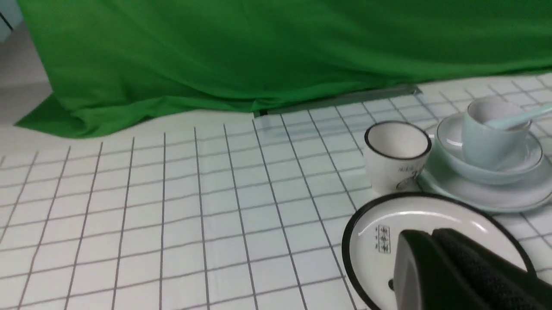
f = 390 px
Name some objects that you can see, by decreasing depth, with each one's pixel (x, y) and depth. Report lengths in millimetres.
green cloth: [111, 66], 614 mm
light blue bowl: [448, 143], 538 mm
white cup with black rim: [395, 153], 504 mm
light blue plate: [534, 191], 485 mm
light blue cup: [484, 147], 470 mm
light blue spoon: [508, 122], 468 mm
white plate with black rim: [370, 239], 442 mm

